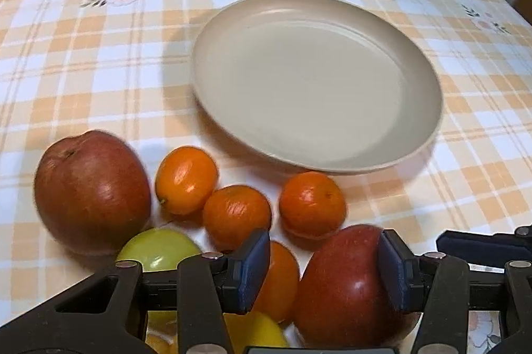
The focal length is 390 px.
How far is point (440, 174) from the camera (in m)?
0.285
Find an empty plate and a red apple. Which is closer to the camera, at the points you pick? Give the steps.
Empty plate: pixel (317, 82), depth ≈ 30.9 cm
Red apple: pixel (349, 289), depth ≈ 13.9 cm
Depths: 13.9 < 30.9
Answer: red apple
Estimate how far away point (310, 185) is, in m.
0.215
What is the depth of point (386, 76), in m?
0.332
